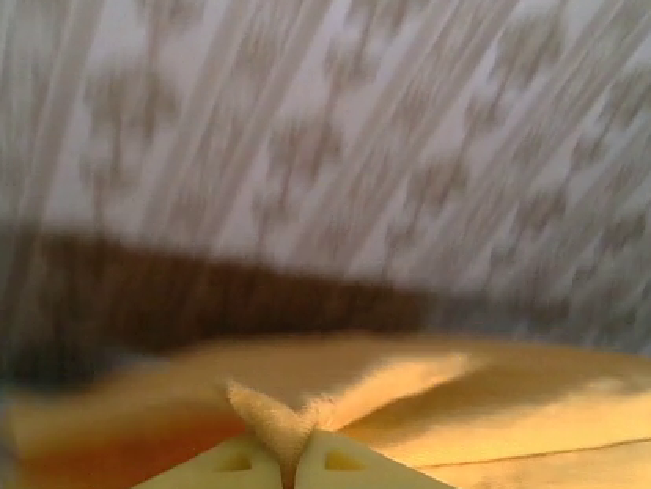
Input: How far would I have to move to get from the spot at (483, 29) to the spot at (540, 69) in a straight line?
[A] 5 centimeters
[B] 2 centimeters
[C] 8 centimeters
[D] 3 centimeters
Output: [C]
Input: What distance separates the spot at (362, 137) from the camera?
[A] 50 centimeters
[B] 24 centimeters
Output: [A]
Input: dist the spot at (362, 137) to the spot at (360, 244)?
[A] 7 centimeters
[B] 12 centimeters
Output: [B]
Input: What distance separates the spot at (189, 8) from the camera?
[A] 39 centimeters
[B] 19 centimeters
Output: [A]
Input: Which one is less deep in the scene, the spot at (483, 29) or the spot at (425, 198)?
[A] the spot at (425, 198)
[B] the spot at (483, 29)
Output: [B]
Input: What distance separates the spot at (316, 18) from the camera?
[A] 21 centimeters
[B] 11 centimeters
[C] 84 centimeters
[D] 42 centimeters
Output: [D]
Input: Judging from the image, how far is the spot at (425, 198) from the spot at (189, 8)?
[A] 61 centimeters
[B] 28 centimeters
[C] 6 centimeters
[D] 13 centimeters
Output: [B]
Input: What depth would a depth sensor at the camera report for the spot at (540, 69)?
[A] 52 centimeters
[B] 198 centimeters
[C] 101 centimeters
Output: [A]
